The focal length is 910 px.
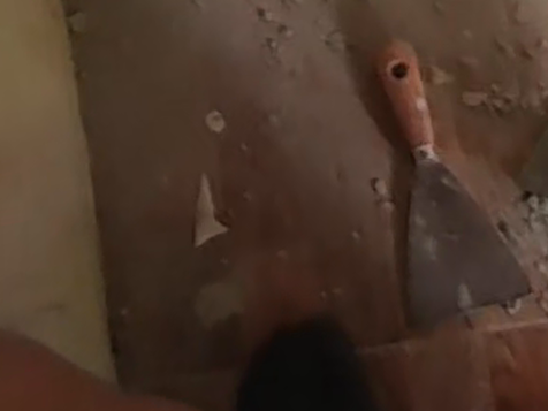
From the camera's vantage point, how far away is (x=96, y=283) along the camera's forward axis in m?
0.663

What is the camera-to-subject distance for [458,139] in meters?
0.659

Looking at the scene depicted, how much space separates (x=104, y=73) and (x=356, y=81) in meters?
0.194

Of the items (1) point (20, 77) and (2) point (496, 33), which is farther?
(2) point (496, 33)

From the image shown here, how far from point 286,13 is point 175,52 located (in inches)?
3.49

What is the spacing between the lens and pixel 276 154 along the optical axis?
0.680 meters

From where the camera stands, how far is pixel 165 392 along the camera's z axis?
0.685 meters

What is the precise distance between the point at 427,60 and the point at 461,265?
15.1cm

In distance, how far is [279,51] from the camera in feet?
2.242

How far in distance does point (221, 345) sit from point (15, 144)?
21.8 cm

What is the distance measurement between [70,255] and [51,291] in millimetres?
47

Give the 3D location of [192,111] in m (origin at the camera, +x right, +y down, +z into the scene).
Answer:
(-0.061, -0.071, 0.692)

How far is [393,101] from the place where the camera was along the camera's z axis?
2.140ft

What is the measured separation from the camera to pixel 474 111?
0.657m

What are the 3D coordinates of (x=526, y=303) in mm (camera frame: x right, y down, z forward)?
(182, 71, 649)

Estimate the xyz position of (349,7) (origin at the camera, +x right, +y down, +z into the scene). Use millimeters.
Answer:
(56, -147, 674)

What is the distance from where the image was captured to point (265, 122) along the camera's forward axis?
681mm

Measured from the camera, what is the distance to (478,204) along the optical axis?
652 millimetres

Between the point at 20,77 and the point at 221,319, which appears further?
the point at 221,319

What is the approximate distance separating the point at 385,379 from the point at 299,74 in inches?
9.22
